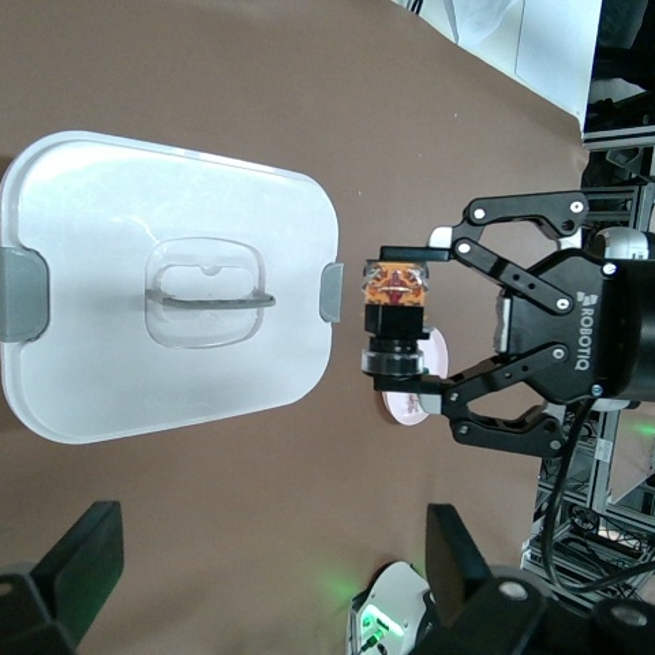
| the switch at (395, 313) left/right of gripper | right |
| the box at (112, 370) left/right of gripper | left |
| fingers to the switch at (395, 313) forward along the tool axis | 11.2 cm |
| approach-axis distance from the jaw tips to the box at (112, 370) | 25.8 cm |
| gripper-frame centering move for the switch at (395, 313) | 5.5 cm to the right / 6.3 cm up |
